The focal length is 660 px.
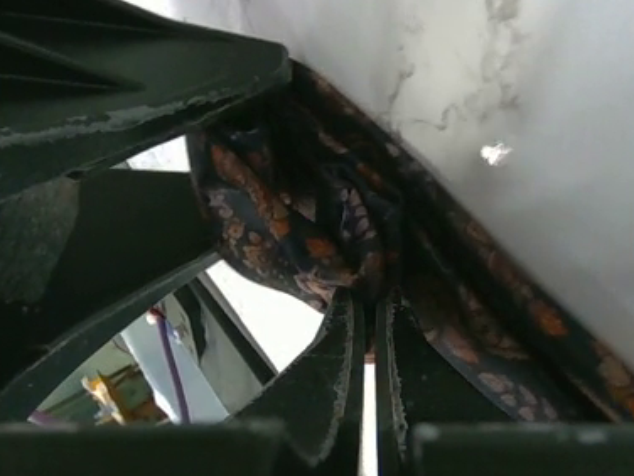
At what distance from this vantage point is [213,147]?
15.5cm

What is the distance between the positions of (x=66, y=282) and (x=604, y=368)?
12.9cm

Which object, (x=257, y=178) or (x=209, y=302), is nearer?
(x=257, y=178)

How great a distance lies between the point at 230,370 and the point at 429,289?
284mm

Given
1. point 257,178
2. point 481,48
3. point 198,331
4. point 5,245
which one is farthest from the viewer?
point 198,331

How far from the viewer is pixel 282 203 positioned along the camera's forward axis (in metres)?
0.150

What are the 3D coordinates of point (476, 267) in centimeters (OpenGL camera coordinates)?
(3.2, -0.6, -13.1)

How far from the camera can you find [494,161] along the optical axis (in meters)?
0.117

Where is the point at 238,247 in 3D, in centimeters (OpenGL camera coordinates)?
(-1.8, -0.2, -16.0)

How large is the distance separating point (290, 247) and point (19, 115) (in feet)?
0.195

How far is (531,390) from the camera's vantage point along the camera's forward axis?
0.123m

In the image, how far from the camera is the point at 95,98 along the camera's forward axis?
0.136 meters

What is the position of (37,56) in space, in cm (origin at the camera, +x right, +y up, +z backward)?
(-5.6, 3.7, -13.6)

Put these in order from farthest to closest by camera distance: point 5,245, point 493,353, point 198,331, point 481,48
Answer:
point 198,331 → point 5,245 → point 493,353 → point 481,48

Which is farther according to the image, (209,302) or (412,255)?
(209,302)

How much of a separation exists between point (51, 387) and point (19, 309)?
2.1cm

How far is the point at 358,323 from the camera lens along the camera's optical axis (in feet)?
0.389

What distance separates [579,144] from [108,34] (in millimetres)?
107

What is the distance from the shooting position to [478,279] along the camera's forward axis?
5.19 inches

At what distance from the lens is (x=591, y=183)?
0.325 feet

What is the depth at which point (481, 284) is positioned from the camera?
0.432 feet

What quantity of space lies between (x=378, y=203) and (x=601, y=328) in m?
0.051

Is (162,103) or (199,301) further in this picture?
(199,301)
